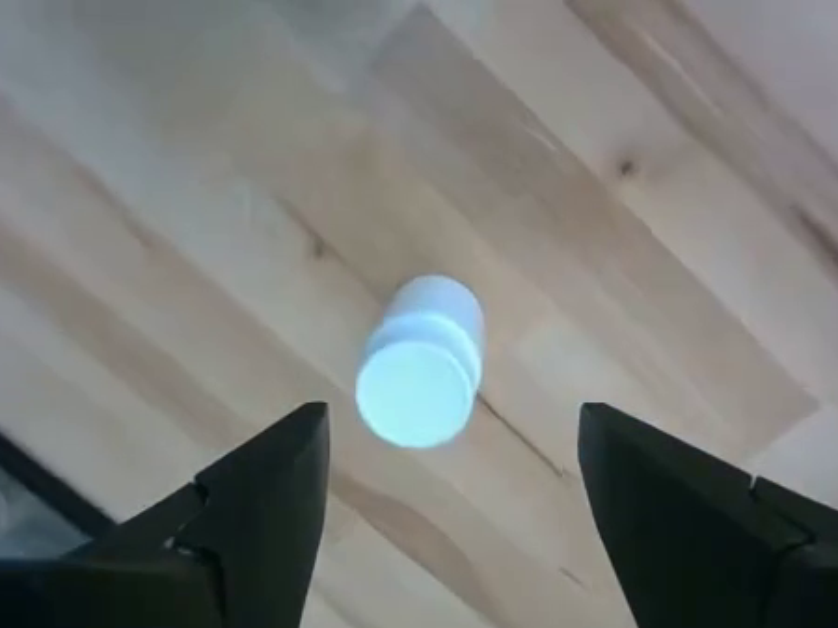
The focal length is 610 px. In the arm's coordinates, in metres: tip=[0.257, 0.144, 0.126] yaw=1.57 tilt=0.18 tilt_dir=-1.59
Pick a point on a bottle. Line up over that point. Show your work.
Bottle: pixel (423, 364)
Going straight down, the gripper lands at: (499, 261)
Offset right in the image ~ -0.018 m
Offset up in the image ~ -0.014 m
Image right, in the arm's axes = (cos(yaw), sin(yaw)) = (cos(1.57), sin(1.57)) = (0.001, 1.000)
Image up, in the arm's axes = (-sin(yaw), cos(yaw)) = (-1.000, 0.001)
Move = offset right * image right + offset up * image up = -0.018 * (0.001, 1.000) + (-0.014) * (-1.000, 0.001) = (0.014, -0.018) m
Goal = tip + move = (0.257, 0.144) + (0.014, -0.018) = (0.271, 0.126) m
Length of the move = sqrt(0.014**2 + (-0.018)**2) = 0.023 m
Lined up before moving (within 0.02 m)? 0.023 >= 0.02, so no
